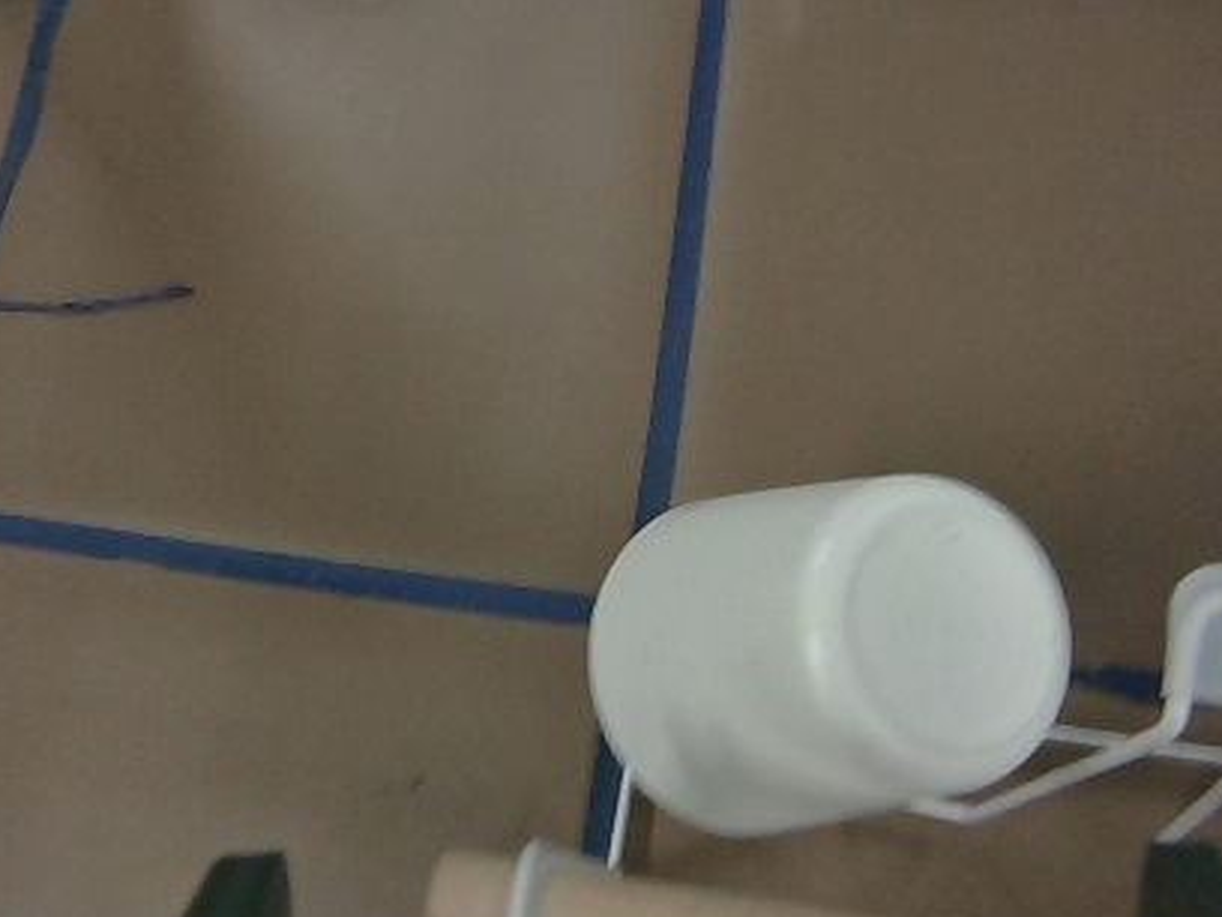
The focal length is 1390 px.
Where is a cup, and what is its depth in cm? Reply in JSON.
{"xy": [834, 648], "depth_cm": 24.8}
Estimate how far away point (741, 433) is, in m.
0.43
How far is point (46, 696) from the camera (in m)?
0.42
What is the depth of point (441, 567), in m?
0.42
